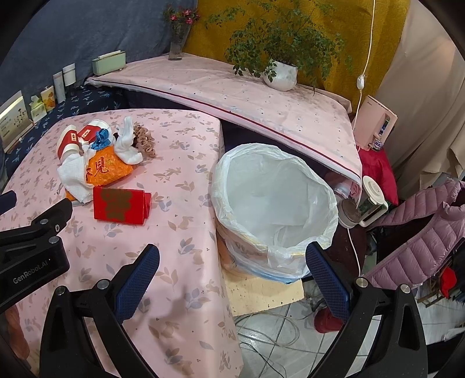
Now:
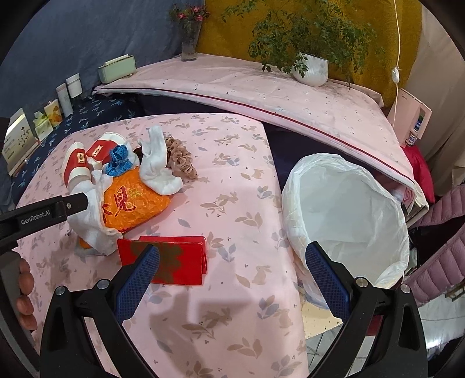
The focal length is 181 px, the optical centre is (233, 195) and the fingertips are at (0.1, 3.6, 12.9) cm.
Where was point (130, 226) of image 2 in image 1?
[103, 184]
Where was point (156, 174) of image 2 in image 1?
[125, 149]
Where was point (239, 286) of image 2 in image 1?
[168, 229]
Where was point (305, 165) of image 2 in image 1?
[238, 150]
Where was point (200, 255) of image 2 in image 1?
[143, 203]
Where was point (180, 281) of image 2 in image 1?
[129, 220]
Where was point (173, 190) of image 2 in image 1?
[135, 161]
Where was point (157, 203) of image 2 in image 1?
[123, 169]
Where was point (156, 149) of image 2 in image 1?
[126, 132]
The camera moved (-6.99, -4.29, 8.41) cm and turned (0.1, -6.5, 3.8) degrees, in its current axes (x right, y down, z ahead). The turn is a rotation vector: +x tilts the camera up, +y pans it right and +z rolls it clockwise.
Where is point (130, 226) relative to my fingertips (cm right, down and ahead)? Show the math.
In image 1: (103, 184)
Lens distortion: too large to triangulate
Estimated depth ≈ 19.1 cm
Right of the camera ≈ -12.5 cm
Down from the camera ≈ 3.7 cm
Offset = (right, down, depth) - fingertips = (-12.5, 3.7, 19.1) - (0.1, 3.6, 12.9) = (-12.6, 0.1, 6.2) cm
Between the fingers? no
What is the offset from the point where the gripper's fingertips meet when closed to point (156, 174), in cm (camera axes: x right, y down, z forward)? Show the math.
In image 1: (125, 149)
Lens distortion: too large to triangulate
Estimated depth ≈ 19.4 cm
Right of the camera ≈ -8.9 cm
Down from the camera ≈ -2.4 cm
Offset = (right, down, depth) - fingertips = (-8.9, -2.4, 19.4) - (0.1, 3.6, 12.9) = (-9.0, -6.0, 6.5) cm
Between the fingers? no
